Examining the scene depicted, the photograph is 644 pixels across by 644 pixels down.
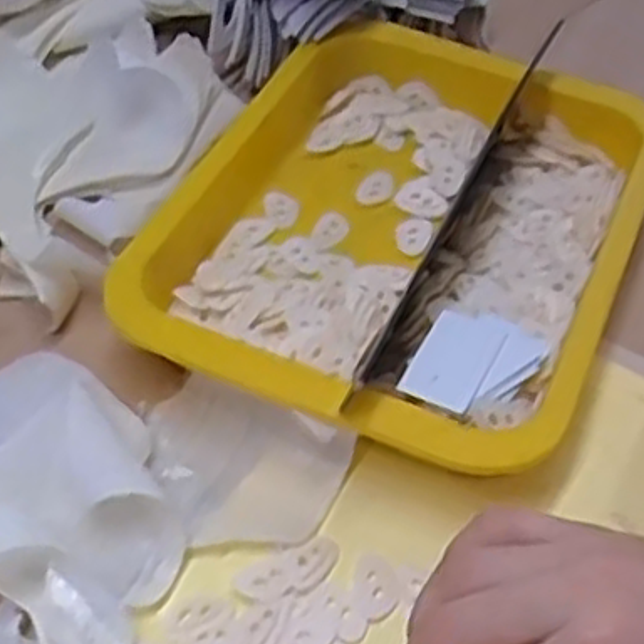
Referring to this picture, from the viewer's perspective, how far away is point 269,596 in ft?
1.257

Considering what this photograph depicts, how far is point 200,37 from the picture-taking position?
58.6 centimetres

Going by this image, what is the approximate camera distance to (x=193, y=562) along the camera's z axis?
0.392 m

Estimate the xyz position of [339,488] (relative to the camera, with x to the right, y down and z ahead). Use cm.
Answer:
(0.7, 6.5, 40.9)

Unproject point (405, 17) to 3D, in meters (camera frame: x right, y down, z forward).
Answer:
(0.047, -0.170, 0.584)

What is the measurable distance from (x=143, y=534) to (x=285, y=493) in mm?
56

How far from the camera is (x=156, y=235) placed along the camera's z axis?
0.461 meters

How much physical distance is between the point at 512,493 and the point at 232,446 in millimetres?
114

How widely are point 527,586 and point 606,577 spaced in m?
0.024

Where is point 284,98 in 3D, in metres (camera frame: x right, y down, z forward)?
(-0.019, -0.114, 0.533)

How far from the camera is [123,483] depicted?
381mm

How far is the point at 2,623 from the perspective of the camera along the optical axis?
14.55 inches

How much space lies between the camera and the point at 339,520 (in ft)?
1.324

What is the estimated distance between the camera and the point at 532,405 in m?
0.419

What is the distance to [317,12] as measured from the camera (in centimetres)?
53.3

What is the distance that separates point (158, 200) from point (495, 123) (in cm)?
18.3

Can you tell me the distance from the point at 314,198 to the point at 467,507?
0.187m
